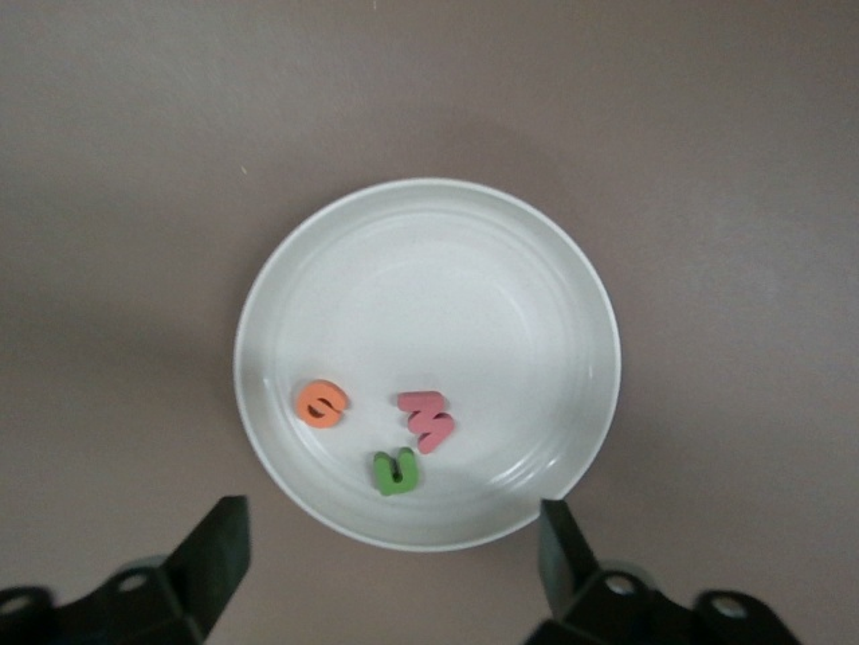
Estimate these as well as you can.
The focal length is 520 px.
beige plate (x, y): x=444, y=282
